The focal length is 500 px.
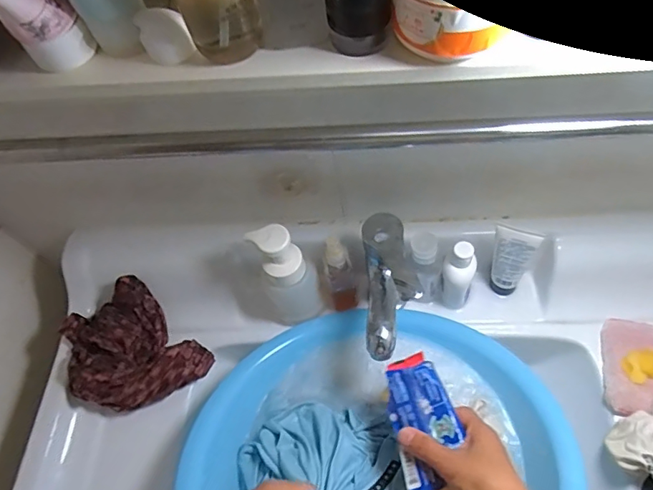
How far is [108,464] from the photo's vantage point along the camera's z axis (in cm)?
59.3

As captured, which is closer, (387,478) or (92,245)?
(387,478)

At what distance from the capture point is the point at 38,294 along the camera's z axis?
2.432ft

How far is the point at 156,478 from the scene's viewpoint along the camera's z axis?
59.5 cm

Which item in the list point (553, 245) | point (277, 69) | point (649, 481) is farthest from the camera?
point (553, 245)

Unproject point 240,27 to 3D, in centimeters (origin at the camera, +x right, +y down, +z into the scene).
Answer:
(-5.1, -13.3, 31.3)

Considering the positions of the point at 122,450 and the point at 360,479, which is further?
the point at 122,450

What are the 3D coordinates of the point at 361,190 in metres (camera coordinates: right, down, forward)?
(0.043, -0.063, 0.581)

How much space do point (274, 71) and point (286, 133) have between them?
0.234 ft

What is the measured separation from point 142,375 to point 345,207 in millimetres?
305

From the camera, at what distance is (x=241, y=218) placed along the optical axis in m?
0.625

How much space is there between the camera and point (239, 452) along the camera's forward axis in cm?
55.4

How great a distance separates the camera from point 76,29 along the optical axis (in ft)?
1.061

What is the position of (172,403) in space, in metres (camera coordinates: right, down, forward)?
(-0.187, 0.196, 0.631)

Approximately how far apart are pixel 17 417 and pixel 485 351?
2.016ft

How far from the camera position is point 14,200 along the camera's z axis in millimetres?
682

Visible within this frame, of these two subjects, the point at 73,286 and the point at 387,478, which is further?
the point at 73,286

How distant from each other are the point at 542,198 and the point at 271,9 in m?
0.409

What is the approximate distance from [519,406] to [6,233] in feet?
2.222

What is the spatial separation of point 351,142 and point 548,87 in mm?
227

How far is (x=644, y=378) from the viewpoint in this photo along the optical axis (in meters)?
0.534

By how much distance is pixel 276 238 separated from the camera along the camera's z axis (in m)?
0.524

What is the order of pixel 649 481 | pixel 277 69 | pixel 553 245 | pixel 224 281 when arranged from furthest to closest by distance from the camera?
pixel 224 281 → pixel 553 245 → pixel 649 481 → pixel 277 69
